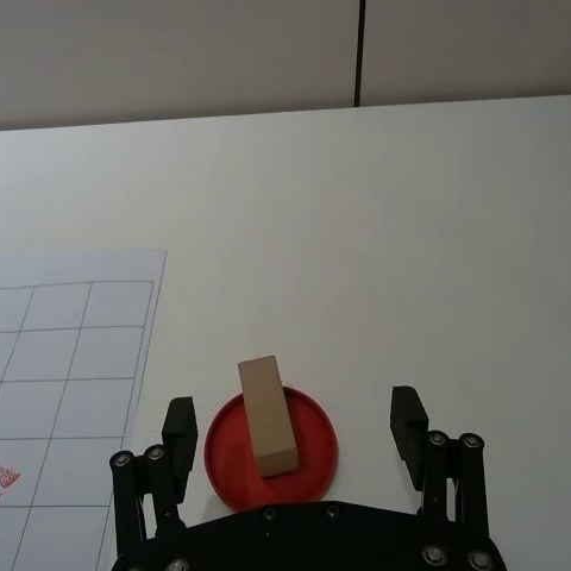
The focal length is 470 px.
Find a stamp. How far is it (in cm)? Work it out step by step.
Location: (267, 415)
Endpoints: (256, 358), (279, 474)
Apparent size = √((279 - 256)² + (474 - 358)²) = 118 px
True size ≈ 5.7 cm
Distance from the camera = focal length × true size / apparent size = 470 × 5.7 / 118 = 22.7 cm
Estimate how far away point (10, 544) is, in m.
0.225
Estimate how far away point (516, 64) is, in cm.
36.3
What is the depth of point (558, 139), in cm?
35.3
